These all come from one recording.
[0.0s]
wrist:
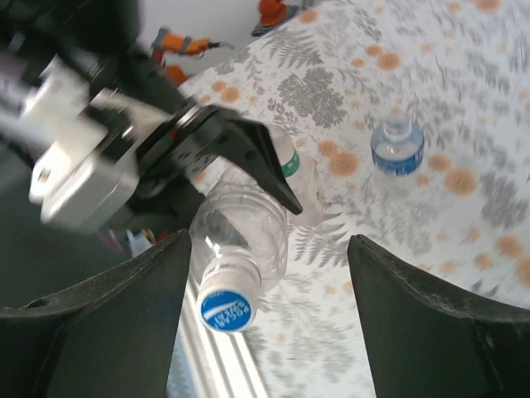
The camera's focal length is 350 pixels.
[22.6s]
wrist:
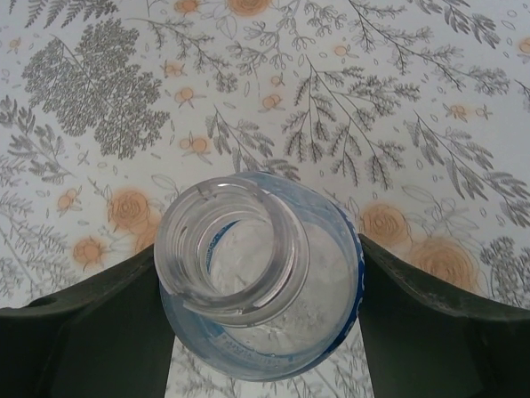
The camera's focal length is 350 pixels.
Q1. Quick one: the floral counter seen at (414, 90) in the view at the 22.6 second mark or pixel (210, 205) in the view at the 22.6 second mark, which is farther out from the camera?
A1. the floral counter seen at (414, 90) in the view at the 22.6 second mark

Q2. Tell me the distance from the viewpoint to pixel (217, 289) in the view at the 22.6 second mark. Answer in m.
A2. approximately 0.100 meters

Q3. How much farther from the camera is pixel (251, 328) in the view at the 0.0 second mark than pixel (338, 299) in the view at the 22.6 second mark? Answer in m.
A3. 0.403 meters

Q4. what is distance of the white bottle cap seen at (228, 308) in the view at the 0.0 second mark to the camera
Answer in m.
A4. approximately 0.169 meters

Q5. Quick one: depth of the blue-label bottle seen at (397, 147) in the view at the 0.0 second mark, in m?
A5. approximately 0.414 meters

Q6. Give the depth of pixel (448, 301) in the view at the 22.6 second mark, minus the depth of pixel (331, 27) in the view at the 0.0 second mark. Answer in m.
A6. -0.622 meters

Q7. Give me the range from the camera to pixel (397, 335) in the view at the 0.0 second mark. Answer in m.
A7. approximately 0.091 meters

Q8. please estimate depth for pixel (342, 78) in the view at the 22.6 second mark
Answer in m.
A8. approximately 0.258 meters

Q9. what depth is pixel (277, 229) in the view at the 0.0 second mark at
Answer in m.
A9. approximately 0.233 meters

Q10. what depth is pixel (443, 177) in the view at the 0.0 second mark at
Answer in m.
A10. approximately 0.509 meters

